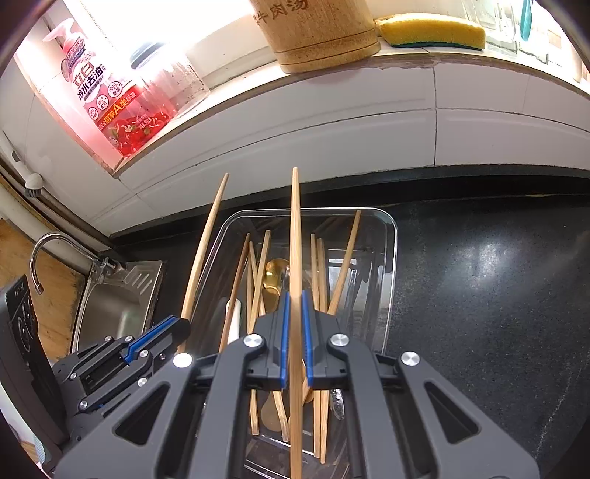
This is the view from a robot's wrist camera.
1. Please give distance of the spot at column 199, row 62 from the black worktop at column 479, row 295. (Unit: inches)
Roughly 16.3 inches
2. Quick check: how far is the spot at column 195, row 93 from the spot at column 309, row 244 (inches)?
Roughly 9.3 inches
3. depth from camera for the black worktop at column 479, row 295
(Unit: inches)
Roughly 6.5 inches
